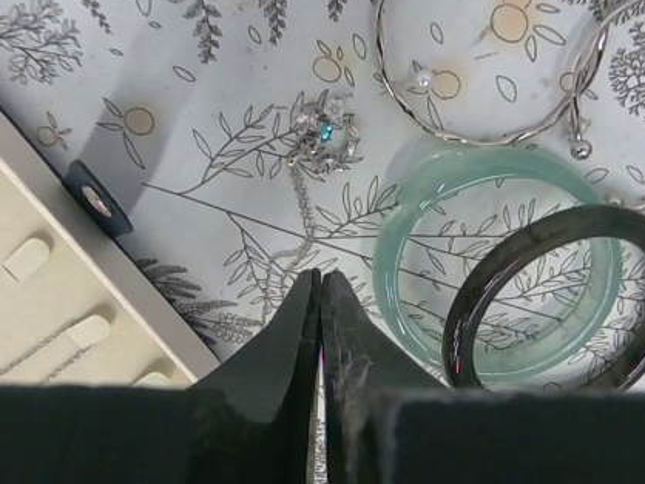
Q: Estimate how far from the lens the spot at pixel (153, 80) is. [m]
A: 0.168 metres
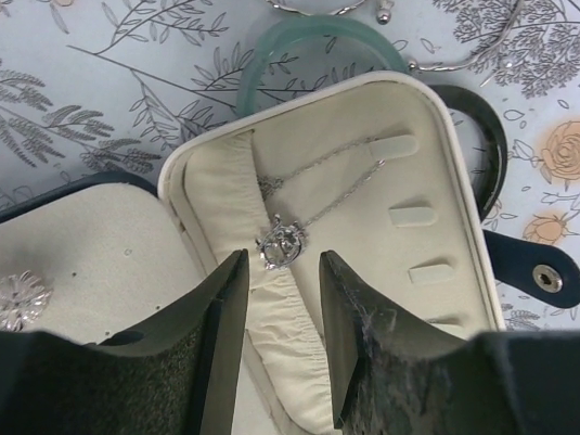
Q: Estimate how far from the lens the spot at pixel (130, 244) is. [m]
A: 0.158 metres
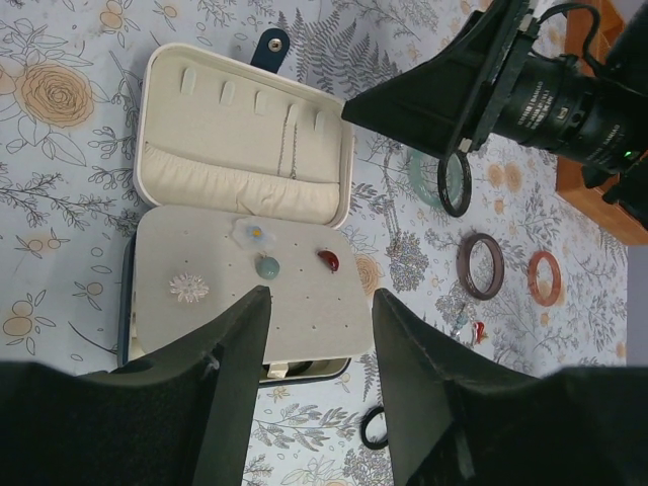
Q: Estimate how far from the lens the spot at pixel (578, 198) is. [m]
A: 0.580 metres
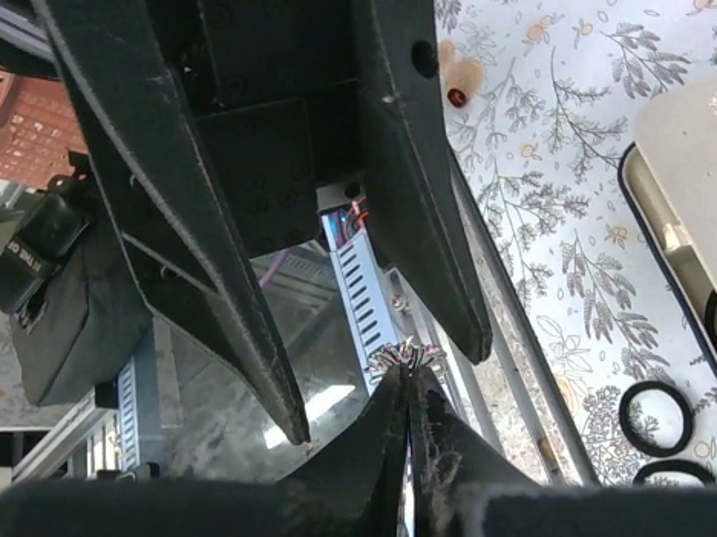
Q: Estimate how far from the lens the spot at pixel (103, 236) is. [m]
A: 0.730 metres
